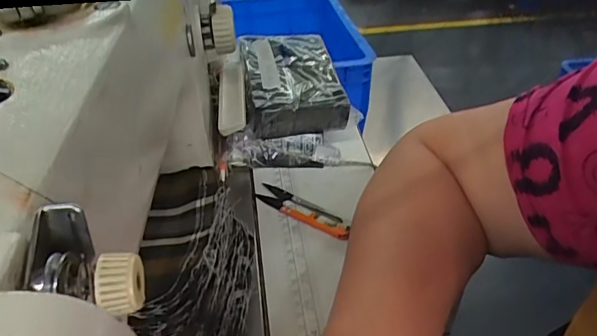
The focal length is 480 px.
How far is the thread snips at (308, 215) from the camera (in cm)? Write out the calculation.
Opposite edges: (256, 193), (348, 237)
Actual size ≈ 9.0 cm
Apparent size = √((348 − 256)² + (237 − 193)²) = 102 px
Distance = focal length × actual size ÷ apparent size = 480 × 9.0 ÷ 102 = 42.4 cm
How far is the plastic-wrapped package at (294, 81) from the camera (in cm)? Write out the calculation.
Opposite edges: (245, 96), (348, 96)
Actual size ≈ 10.9 cm
Apparent size = 348 − 245 = 103 px
Distance = focal length × actual size ÷ apparent size = 480 × 10.9 ÷ 103 = 50.8 cm
